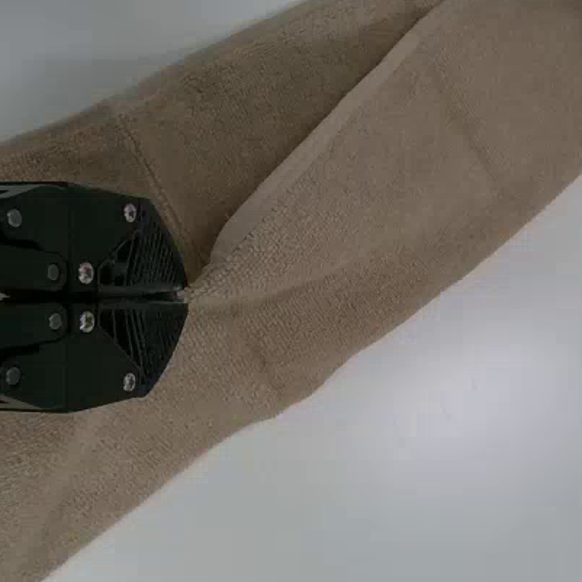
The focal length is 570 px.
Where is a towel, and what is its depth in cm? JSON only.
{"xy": [346, 153], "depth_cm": 31.5}
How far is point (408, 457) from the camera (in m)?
0.388
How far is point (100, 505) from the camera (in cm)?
28.5
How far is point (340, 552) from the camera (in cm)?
37.4
